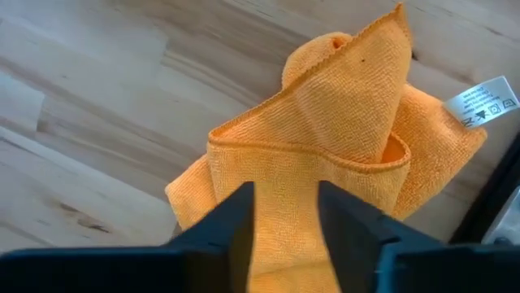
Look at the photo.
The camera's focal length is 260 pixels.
> Compare the folded orange towel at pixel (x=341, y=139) and the white label: which is nearer the fingertips?
Measured against the folded orange towel and the white label, the gripper tips sit closer to the folded orange towel.
